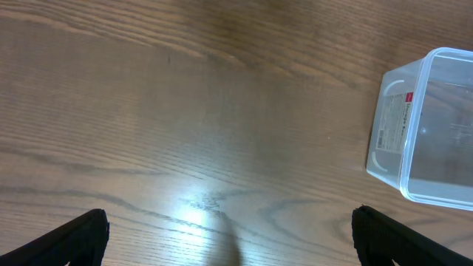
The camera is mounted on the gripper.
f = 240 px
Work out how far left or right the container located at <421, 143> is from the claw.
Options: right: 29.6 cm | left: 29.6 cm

right: 29.6 cm

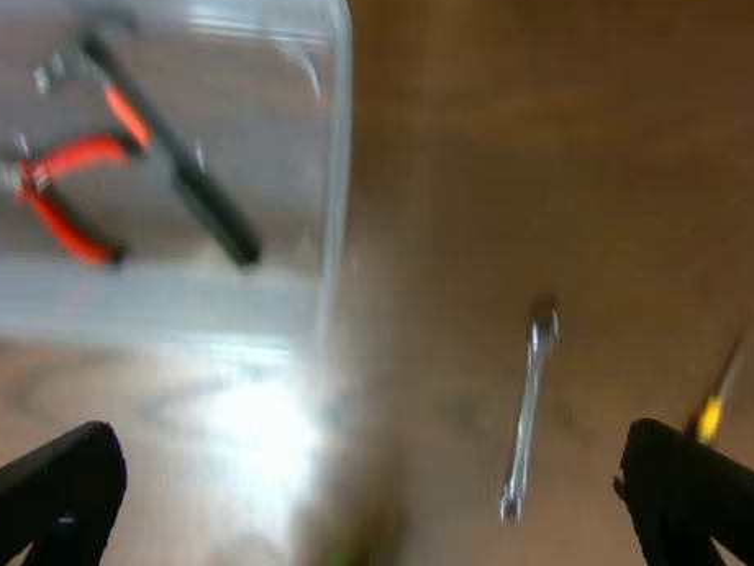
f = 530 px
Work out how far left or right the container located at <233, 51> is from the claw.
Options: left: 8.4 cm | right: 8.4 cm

left: 8.4 cm

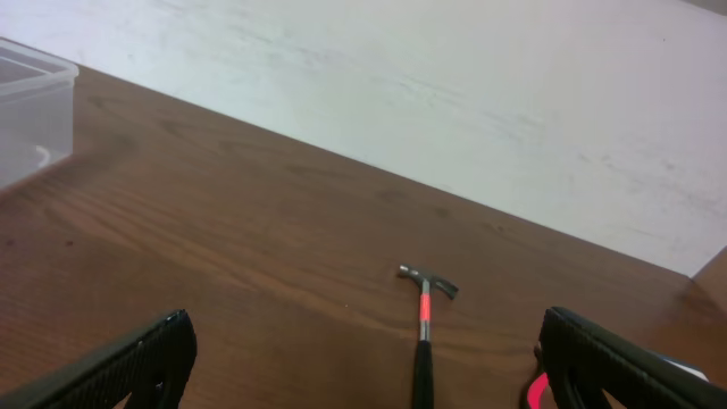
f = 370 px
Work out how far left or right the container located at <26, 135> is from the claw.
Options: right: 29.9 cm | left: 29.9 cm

left: 29.9 cm

